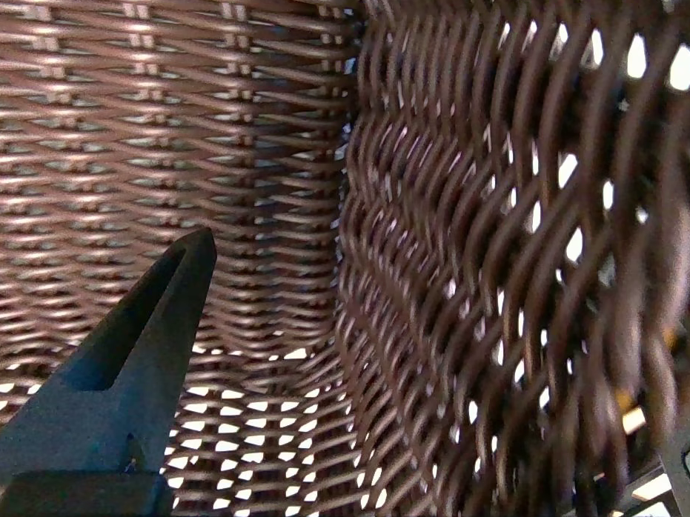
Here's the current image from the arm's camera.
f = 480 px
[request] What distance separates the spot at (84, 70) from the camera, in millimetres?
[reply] About 162 millimetres.
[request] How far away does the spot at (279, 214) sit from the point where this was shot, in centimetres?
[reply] About 19 centimetres.
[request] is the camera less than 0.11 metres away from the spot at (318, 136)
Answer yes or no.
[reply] No.
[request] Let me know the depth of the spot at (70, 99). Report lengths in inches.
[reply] About 7 inches.
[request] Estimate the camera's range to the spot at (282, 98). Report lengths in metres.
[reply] About 0.17 metres.
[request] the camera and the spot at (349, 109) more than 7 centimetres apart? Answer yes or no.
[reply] Yes.
